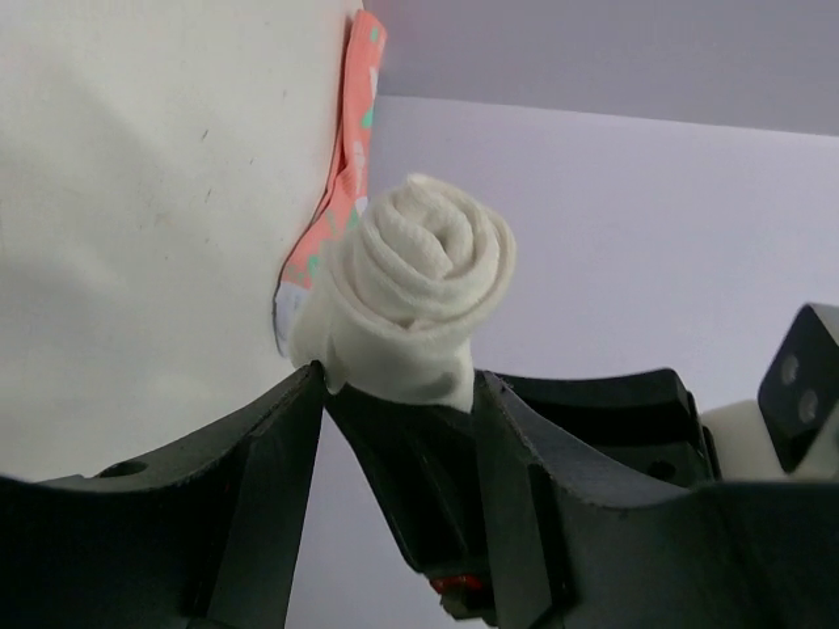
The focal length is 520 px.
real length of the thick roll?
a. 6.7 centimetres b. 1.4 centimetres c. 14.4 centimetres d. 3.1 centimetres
a
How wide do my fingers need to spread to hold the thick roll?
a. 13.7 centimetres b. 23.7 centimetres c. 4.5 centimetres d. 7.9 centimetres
c
